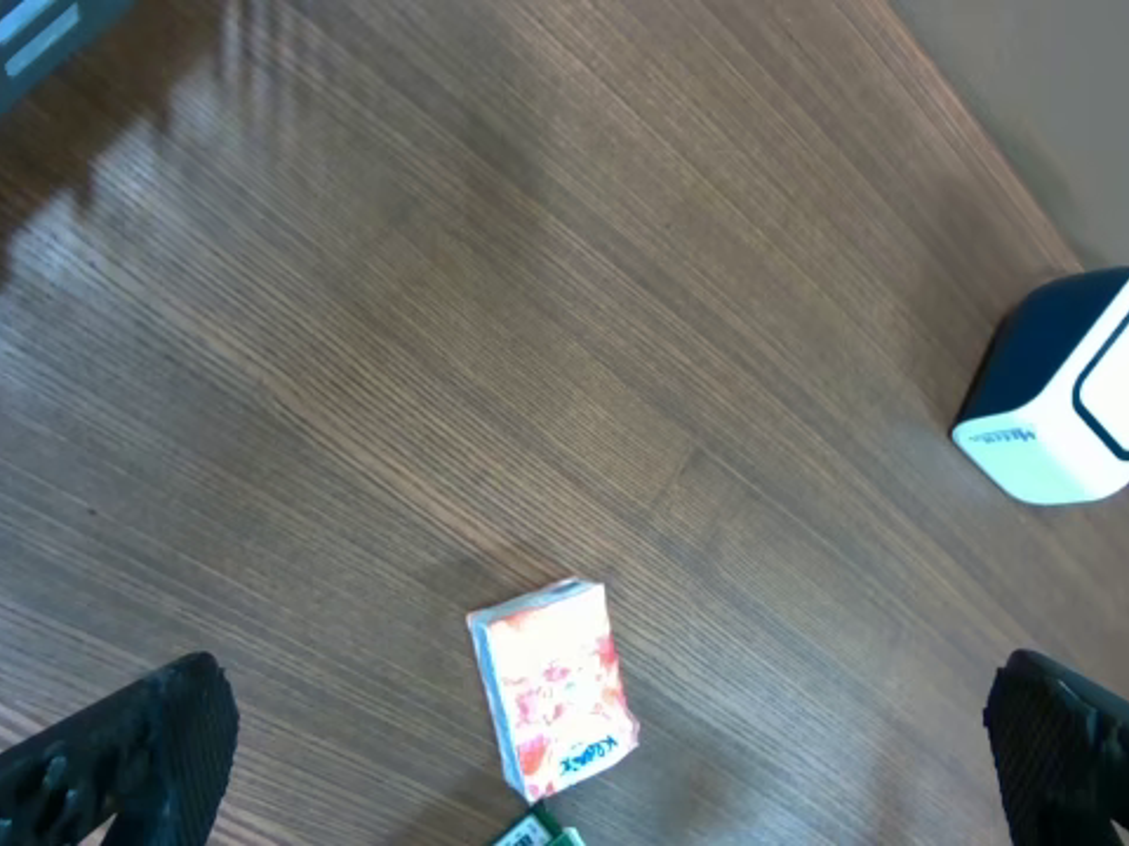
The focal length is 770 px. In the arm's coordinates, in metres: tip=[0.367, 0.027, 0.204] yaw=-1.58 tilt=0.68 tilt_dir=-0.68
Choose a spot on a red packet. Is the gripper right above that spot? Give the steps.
Red packet: at (544, 642)
Going straight down, the gripper lands at: (352, 541)
Error right in the picture: about 0.067 m
Error up in the picture: about -0.037 m
Picture right, in the arm's axes = (cos(yaw), sin(yaw)) = (cos(-1.58), sin(-1.58)) = (-0.009, -1.000)
Picture up, in the arm's axes = (-sin(yaw), cos(yaw)) = (1.000, -0.009)
Move = error right * picture right + error up * picture up = 0.067 * (-0.009, -1.000) + (-0.037) * (1.000, -0.009) = (-0.038, -0.067) m
Goal = tip + move = (0.367, 0.027) + (-0.038, -0.067) = (0.329, -0.040) m
Distance to move = sqrt((-0.038)^2 + (-0.067)^2) = 0.077 m
Lined up (within 0.02 m)? 0.077 >= 0.02, so no
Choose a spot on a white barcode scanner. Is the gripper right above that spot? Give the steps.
White barcode scanner: at (1101, 360)
Going straight down, the gripper lands at: (352, 541)
Error right in the picture: about 0.356 m
Error up in the picture: about 0.088 m
Picture right, in the arm's axes = (cos(yaw), sin(yaw)) = (cos(-1.58), sin(-1.58)) = (-0.009, -1.000)
Picture up, in the arm's axes = (-sin(yaw), cos(yaw)) = (1.000, -0.009)
Move = error right * picture right + error up * picture up = 0.356 * (-0.009, -1.000) + 0.088 * (1.000, -0.009) = (0.085, -0.357) m
Goal = tip + move = (0.367, 0.027) + (0.085, -0.357) = (0.452, -0.330) m
Distance to move = sqrt(0.085^2 + (-0.357)^2) = 0.367 m
Lined up (within 0.02 m)? 0.367 >= 0.02, so no
